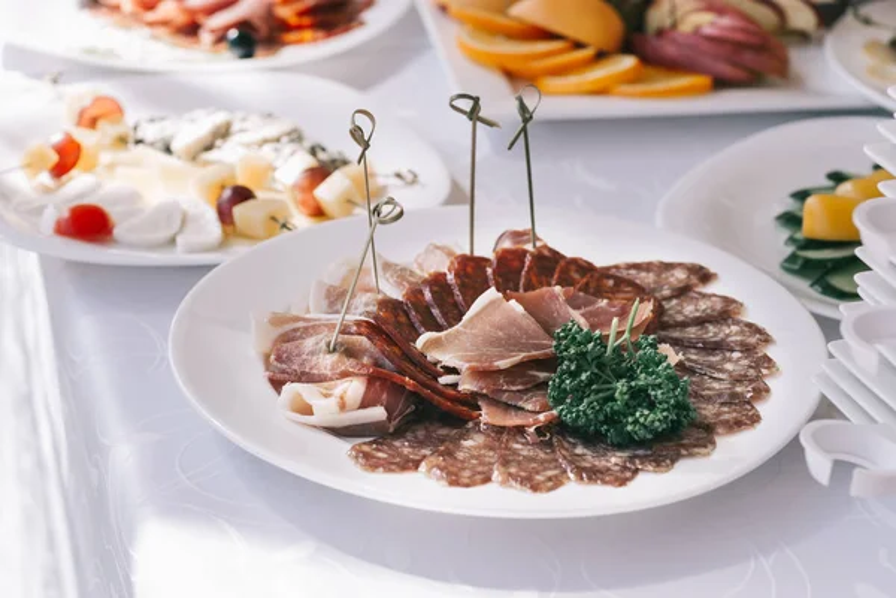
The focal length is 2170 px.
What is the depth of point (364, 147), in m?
0.95
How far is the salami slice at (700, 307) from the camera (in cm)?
101.2
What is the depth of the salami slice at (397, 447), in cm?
91.5
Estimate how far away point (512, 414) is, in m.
0.93
